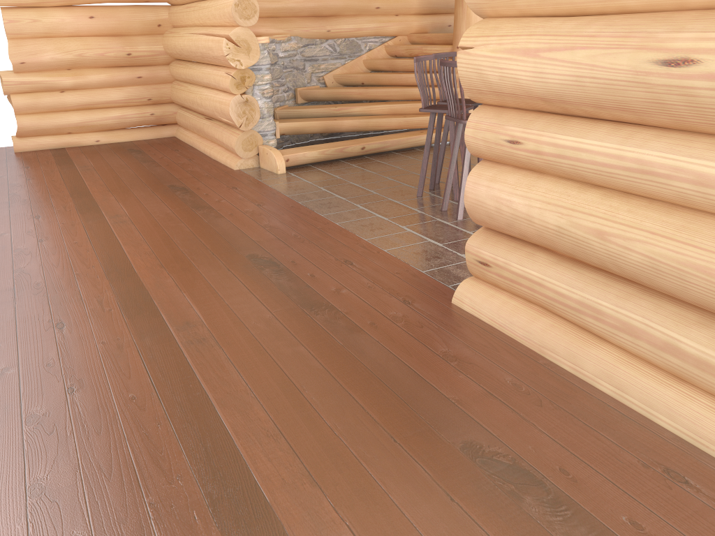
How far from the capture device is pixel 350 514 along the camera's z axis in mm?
2198

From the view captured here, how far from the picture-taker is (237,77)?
23.6 feet

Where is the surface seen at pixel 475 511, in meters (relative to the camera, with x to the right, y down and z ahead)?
(0.42, 0.86, 2.19)

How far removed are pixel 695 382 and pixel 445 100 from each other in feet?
14.7

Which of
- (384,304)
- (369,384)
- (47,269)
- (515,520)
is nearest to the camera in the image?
(515,520)

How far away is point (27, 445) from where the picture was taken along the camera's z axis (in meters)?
2.62

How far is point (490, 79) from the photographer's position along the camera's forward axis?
3.22 meters

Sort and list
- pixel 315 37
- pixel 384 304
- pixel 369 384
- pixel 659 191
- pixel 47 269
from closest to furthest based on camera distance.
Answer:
pixel 659 191, pixel 369 384, pixel 384 304, pixel 47 269, pixel 315 37

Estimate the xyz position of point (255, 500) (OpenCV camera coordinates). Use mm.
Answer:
(-375, 855, 2273)

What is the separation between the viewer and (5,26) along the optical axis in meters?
8.54

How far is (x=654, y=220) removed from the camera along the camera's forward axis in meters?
2.57

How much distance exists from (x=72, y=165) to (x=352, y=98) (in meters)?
3.89

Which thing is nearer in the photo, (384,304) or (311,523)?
(311,523)

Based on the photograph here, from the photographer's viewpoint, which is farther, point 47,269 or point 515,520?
point 47,269

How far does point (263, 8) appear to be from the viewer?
8.25 metres

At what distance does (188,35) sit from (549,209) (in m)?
6.63

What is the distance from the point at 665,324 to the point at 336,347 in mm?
1598

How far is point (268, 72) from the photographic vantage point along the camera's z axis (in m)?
7.42

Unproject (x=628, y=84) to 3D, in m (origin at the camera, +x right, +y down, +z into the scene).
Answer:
(1.09, -0.74, 2.50)

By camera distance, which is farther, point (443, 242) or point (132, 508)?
point (443, 242)

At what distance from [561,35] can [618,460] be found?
1.84 meters

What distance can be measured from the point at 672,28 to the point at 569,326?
4.74ft

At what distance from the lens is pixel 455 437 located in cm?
259
